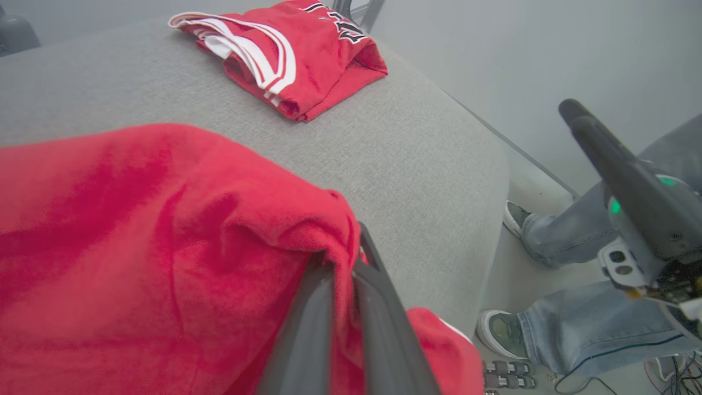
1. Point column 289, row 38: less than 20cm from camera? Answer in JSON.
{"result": false}
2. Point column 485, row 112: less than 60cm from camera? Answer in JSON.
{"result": false}
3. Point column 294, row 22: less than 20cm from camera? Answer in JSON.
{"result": false}
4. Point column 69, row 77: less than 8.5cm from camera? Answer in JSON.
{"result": false}
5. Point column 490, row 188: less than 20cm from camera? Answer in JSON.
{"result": false}
